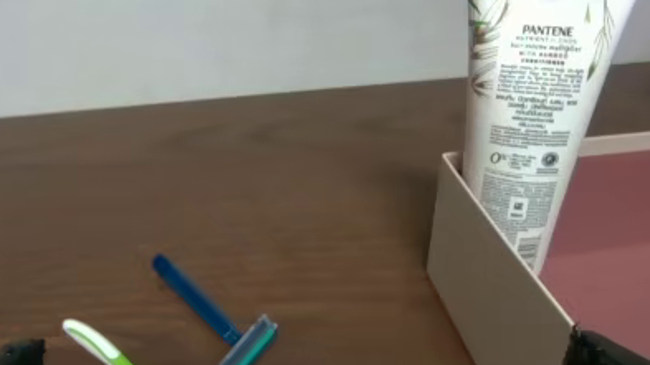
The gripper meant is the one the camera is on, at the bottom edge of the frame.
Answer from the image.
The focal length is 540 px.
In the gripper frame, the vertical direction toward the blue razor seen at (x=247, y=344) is down.
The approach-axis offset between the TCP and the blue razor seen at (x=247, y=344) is 15.8 cm.
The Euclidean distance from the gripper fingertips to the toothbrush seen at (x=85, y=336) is 25.1 cm.
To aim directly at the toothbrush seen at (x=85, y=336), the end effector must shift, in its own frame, down.
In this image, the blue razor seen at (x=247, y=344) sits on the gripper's left.
